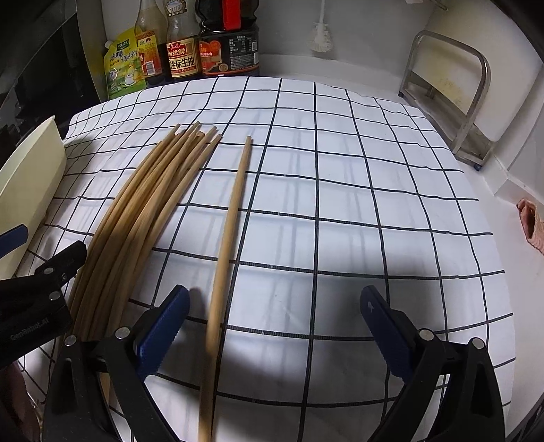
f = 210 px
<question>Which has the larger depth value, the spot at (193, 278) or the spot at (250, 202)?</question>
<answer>The spot at (250, 202)</answer>
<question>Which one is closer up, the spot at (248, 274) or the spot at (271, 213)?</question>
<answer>The spot at (248, 274)</answer>
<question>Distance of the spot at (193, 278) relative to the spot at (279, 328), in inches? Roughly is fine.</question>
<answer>2 inches</answer>
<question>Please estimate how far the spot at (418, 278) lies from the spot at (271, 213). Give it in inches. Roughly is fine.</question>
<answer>4 inches</answer>
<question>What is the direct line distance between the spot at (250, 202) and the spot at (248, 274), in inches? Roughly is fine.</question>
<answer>2 inches</answer>
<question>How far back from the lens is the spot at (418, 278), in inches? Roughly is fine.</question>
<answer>5 inches</answer>
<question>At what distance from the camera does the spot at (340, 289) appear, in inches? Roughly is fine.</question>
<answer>5 inches</answer>
